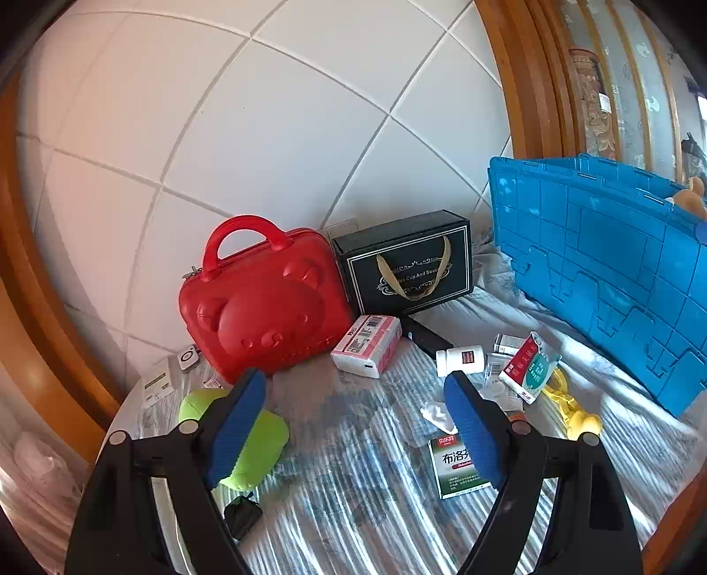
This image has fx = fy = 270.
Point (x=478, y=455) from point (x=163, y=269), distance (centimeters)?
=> 71.5
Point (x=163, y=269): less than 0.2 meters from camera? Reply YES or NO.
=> NO.
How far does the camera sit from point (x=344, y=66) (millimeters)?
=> 491
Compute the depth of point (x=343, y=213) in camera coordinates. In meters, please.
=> 0.670
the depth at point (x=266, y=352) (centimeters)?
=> 45.6
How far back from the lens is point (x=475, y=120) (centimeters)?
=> 66.0
